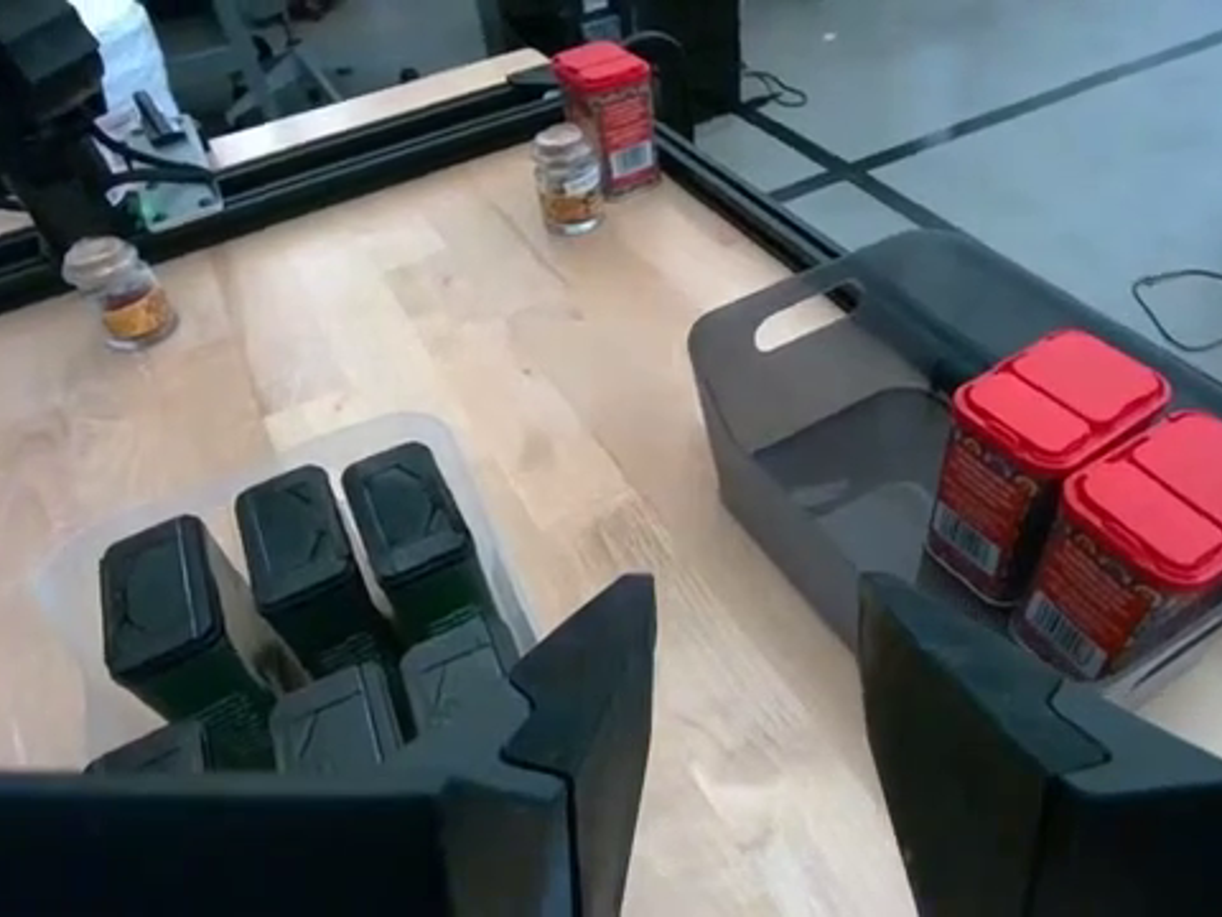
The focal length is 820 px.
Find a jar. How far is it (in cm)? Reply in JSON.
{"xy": [103, 268], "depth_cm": 45.6}
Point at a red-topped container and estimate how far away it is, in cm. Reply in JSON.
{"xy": [1070, 396], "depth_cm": 27.7}
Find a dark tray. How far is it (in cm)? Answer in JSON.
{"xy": [828, 408], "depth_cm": 40.1}
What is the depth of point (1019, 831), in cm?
6.5
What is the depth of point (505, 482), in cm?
38.8
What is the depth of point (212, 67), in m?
2.498
